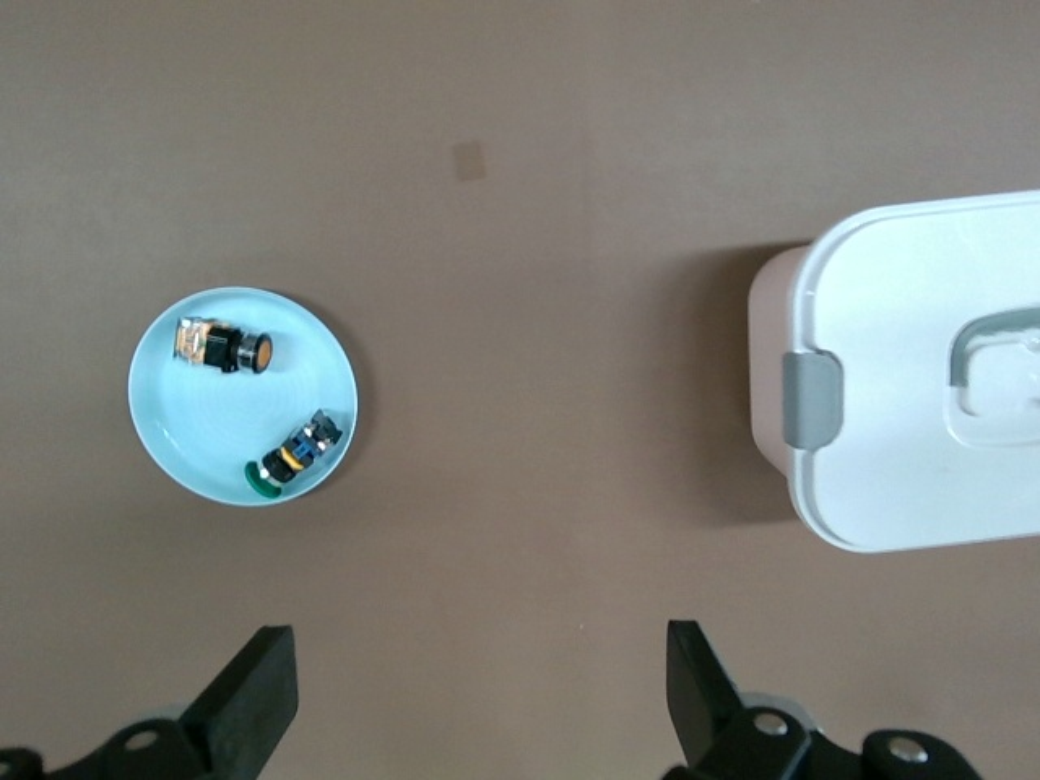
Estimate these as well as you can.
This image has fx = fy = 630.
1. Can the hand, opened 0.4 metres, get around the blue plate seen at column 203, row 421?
Yes.
